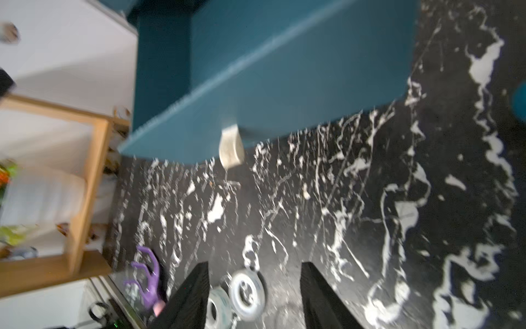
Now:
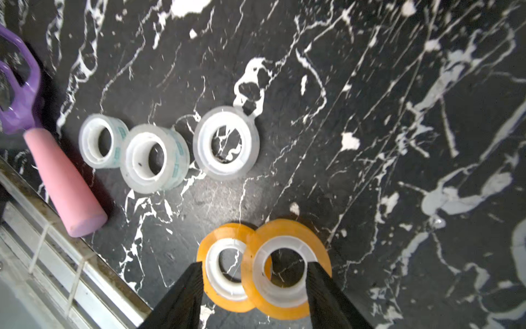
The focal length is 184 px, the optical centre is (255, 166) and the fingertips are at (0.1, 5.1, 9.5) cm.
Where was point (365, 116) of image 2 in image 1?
[309, 259]
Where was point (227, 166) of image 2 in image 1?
[250, 308]
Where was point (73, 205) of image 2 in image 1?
out of view
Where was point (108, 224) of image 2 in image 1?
out of view
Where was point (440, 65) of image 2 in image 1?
[334, 221]
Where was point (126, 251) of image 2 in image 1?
out of view
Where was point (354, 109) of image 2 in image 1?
[302, 256]
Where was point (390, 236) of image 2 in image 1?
out of view
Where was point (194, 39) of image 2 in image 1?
[220, 232]
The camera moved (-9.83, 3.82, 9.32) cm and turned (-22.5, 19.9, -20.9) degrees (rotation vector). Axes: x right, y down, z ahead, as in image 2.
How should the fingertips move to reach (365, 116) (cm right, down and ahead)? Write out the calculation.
In image 1: (309, 259)
Lens distortion: small
Without the rotation = (309, 259) rotated by (22.5, -19.9, 20.9) degrees = (222, 180)
Disparity in x = 222 - 365 = -143 px
Pixels from centre = 222 - 255 = -33 px
Depth = (focal length * move right - pixels from centre * move ahead) / disparity = (184 * (-9.83) - (-33) * 9.32) / (-143) = (-1808.72 - (-307.56)) / (-143) = -1501.16 / (-143) = 10.5 cm
Right of the camera ≈ 6.3 cm
Down from the camera ≈ -2.7 cm
From the fingertips = (right, down, depth) - fingertips = (6.3, -2.7, 10.5) - (0.1, 5.1, 9.5) = (6.2, -7.8, 1.0) cm
Between the fingers? no
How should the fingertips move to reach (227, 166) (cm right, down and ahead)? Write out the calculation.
In image 1: (250, 308)
Lens distortion: small
Without the rotation = (250, 308) rotated by (22.5, -19.9, 20.9) degrees = (155, 205)
Disparity in x = 155 - 227 = -72 px
Pixels from centre = 155 - 255 = -100 px
Depth = (focal length * move right - pixels from centre * move ahead) / disparity = (184 * (-9.83) - (-100) * 9.32) / (-72) = (-1808.72 - (-932)) / (-72) = -876.72 / (-72) = 12.2 cm
Right of the camera = (x - centre x) * depth / focal length = (227 - 255) * 12.2 / 184 = -1.9 cm
Down from the camera = (y - centre y) * depth / focal length = (166 - 166) * 12.2 / 184 = 0.0 cm
From the fingertips = (right, down, depth) - fingertips = (-1.9, 0.0, 12.2) - (0.1, 5.1, 9.5) = (-2.0, -5.1, 2.7) cm
Between the fingers? no
